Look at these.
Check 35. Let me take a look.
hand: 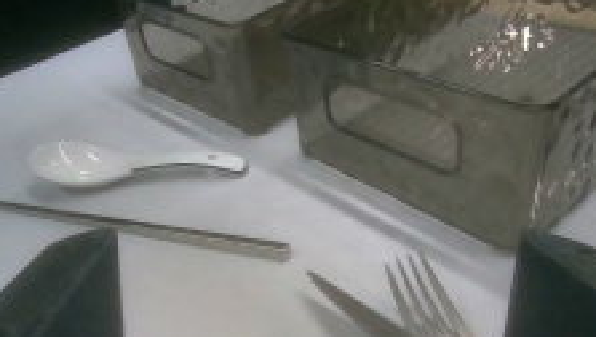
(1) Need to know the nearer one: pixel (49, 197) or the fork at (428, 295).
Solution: fork at (428, 295)
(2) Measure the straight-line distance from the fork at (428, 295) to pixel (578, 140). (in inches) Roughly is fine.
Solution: 4
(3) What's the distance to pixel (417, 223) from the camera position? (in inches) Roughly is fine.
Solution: 12
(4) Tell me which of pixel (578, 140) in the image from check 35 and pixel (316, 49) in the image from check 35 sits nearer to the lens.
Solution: pixel (578, 140) in the image from check 35
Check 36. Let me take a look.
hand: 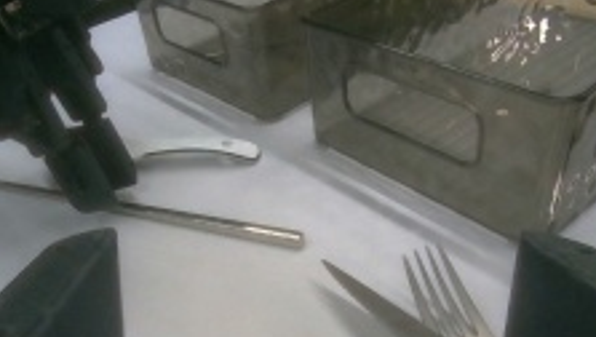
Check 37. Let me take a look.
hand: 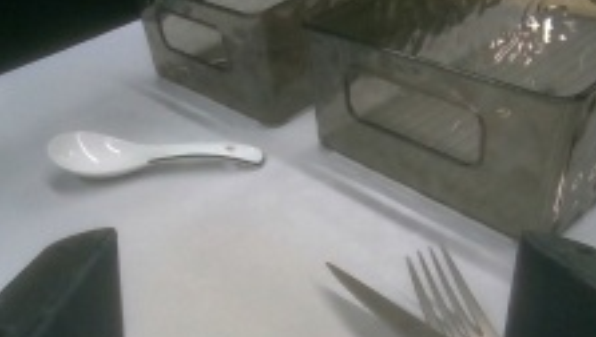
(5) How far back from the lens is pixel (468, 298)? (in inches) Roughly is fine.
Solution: 10
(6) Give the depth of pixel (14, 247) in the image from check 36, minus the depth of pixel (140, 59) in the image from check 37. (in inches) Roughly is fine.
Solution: -8
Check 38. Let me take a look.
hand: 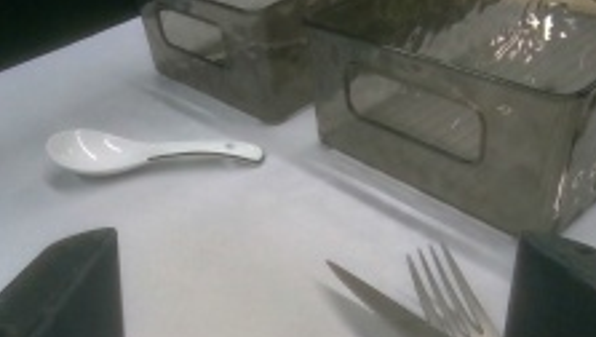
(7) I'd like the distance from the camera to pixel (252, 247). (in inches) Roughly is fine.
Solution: 11
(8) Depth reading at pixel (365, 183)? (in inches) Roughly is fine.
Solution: 13
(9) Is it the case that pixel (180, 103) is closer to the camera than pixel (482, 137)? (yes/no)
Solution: no
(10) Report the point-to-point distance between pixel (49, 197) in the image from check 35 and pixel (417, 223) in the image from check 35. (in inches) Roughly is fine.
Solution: 9
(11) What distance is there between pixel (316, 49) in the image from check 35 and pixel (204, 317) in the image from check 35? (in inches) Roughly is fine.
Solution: 6
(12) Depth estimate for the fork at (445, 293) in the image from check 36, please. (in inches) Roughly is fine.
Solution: 10
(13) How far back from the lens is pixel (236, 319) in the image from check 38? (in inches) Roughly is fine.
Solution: 10
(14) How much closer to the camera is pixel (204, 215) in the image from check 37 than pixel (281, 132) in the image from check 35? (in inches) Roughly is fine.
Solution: 3
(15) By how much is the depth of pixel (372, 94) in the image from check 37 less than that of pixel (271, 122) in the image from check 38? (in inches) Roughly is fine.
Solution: 3
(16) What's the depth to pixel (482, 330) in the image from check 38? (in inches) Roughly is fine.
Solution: 9
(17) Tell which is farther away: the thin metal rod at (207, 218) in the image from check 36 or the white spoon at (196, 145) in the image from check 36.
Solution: white spoon
